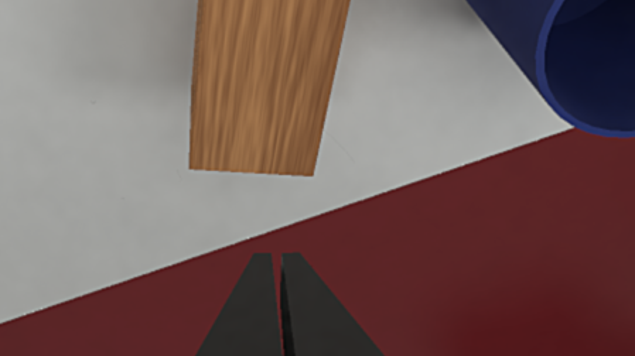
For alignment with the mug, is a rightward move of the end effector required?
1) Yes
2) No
1
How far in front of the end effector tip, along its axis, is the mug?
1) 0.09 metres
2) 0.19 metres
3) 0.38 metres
2
